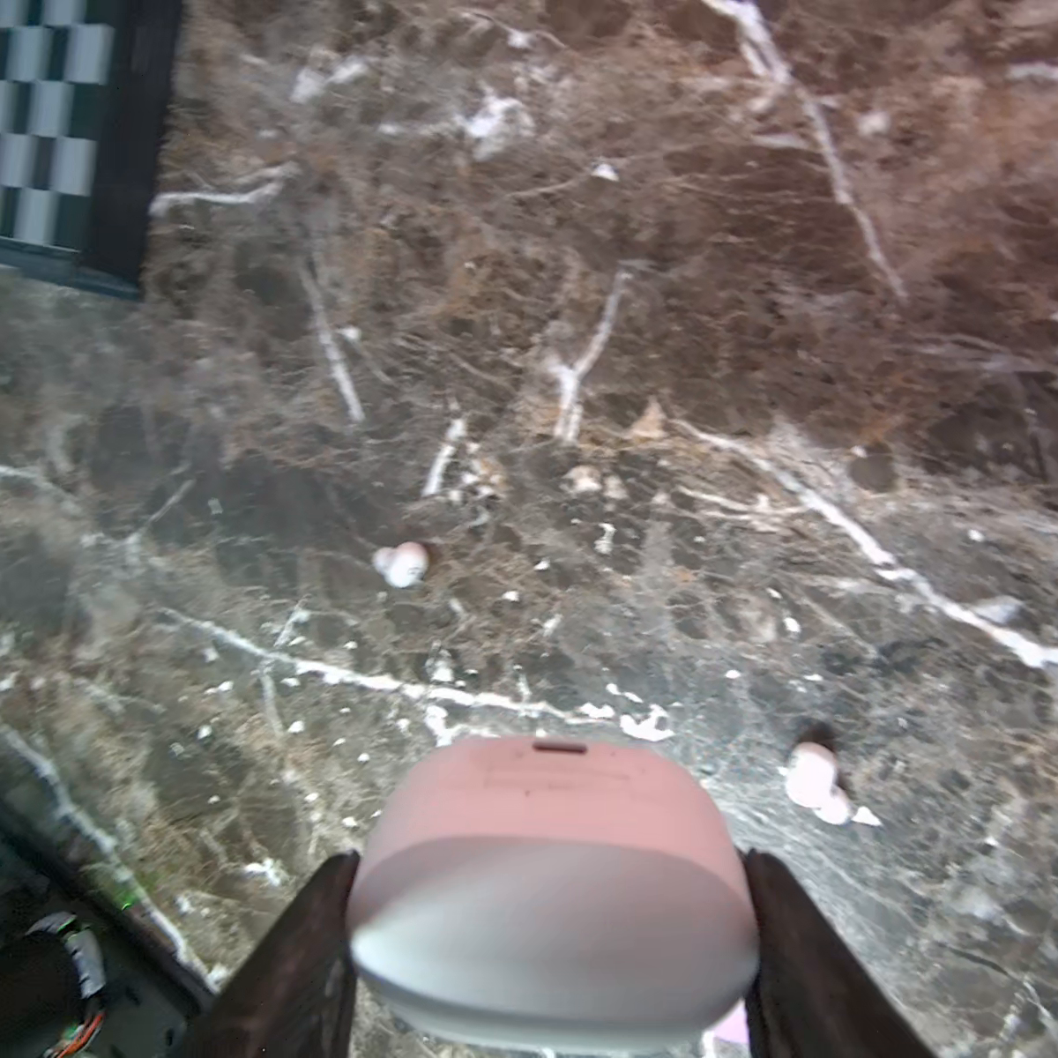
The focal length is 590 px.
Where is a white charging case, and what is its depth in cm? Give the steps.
Location: (553, 920)
Edge pixels: (353, 883), (751, 906)
Apparent span = sqrt((751 - 353)^2 + (906 - 883)^2) = 399 px
Physical span: about 5.5 cm
Depth = focal length * physical span / apparent span = 590 * 5.5 / 399 = 8.1 cm
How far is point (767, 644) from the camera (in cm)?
23.1
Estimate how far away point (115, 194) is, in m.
0.34
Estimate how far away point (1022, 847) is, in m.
0.20
